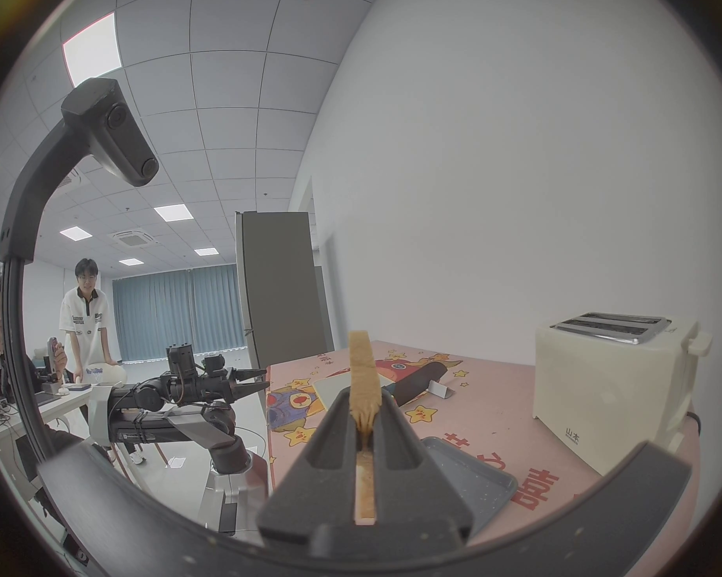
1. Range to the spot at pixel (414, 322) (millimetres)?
Approx. 814 millimetres.
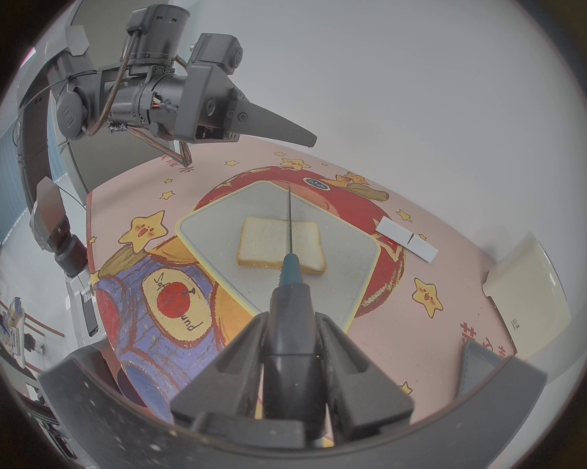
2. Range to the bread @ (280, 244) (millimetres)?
Approx. 191 millimetres.
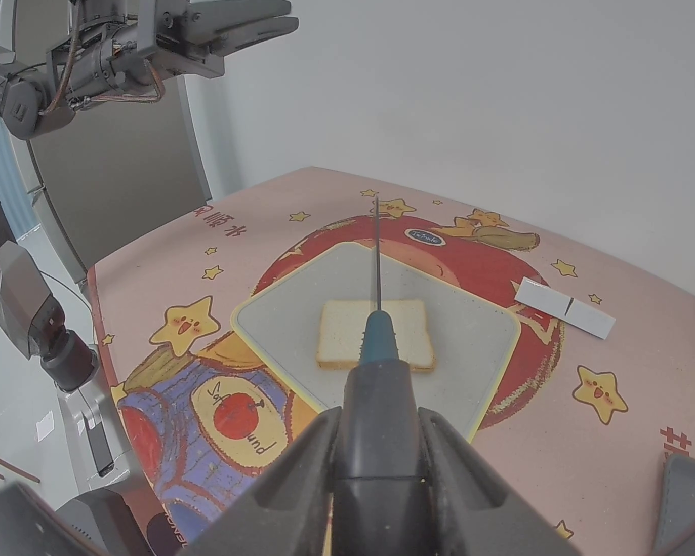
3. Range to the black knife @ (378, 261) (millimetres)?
Approx. 333 millimetres.
